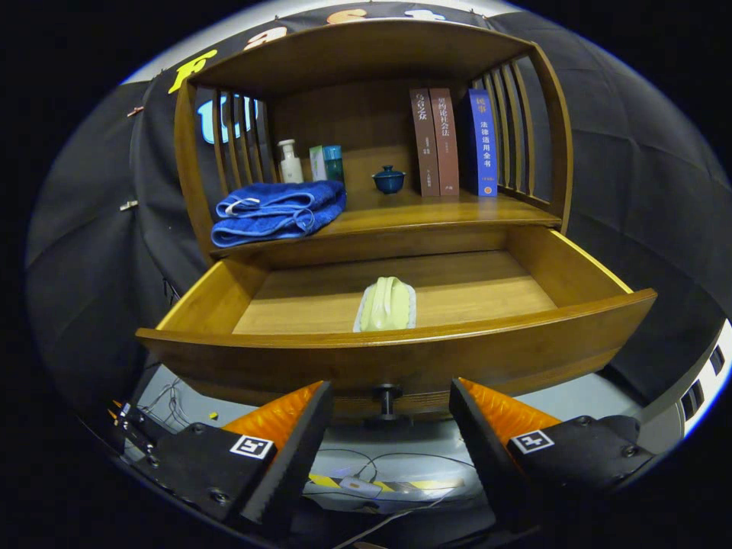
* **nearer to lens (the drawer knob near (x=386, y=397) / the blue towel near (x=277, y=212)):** the drawer knob
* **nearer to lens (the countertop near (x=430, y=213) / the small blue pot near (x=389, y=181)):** the countertop
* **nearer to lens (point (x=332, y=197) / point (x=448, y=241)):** point (x=332, y=197)
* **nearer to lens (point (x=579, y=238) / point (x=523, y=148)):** point (x=523, y=148)
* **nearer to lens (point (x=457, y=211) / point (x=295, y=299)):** point (x=457, y=211)
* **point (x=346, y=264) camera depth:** 48 centimetres
